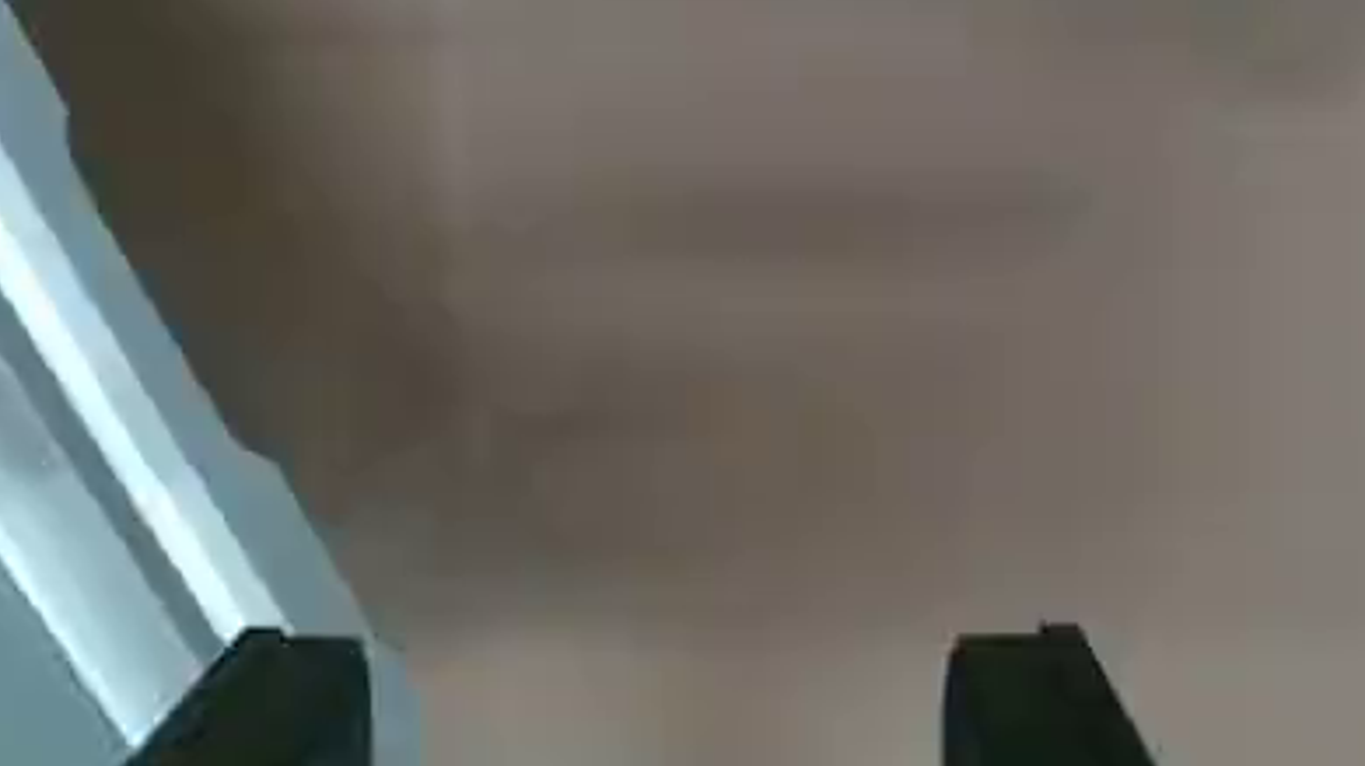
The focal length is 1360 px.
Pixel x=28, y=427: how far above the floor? about 24.8 centimetres
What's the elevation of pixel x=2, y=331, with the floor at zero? about 24.0 centimetres
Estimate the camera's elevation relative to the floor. about 49.1 centimetres
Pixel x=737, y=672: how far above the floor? about 0.0 centimetres
